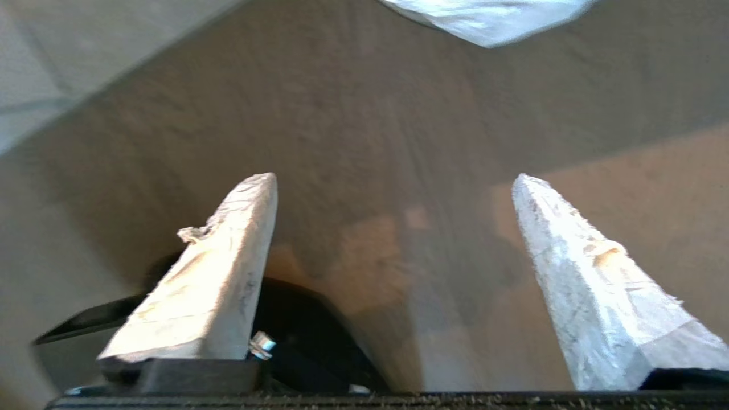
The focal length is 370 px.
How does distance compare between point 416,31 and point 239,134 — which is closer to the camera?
point 416,31

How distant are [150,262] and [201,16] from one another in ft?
1.76

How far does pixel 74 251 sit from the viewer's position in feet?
2.77

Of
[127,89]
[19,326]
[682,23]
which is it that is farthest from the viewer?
[19,326]

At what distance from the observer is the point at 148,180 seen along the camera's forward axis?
0.70m

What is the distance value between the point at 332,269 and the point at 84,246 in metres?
0.60

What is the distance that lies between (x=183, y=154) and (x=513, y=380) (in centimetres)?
73.3

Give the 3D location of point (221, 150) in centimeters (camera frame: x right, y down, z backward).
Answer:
(-25.0, -9.6, -63.0)

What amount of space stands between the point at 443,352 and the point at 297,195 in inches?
15.76

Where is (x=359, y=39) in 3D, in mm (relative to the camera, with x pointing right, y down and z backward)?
(-10, -229, -500)

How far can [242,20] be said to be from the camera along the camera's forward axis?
0.53 m

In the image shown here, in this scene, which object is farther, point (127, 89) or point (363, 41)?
point (127, 89)

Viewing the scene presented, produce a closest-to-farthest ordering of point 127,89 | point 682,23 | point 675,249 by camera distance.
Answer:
point 682,23
point 675,249
point 127,89

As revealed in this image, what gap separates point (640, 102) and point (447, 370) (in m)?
0.55

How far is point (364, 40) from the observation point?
1.635 feet

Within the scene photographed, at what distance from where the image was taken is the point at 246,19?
0.53 metres

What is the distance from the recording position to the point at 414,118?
0.53 metres

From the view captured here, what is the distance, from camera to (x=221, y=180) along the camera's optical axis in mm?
658

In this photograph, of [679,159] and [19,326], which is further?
[19,326]

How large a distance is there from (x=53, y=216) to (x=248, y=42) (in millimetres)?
649

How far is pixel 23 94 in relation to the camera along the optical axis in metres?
0.69

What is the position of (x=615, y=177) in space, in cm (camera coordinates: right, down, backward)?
(34.2, -4.0, -49.9)

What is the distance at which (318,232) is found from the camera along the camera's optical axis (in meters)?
0.65
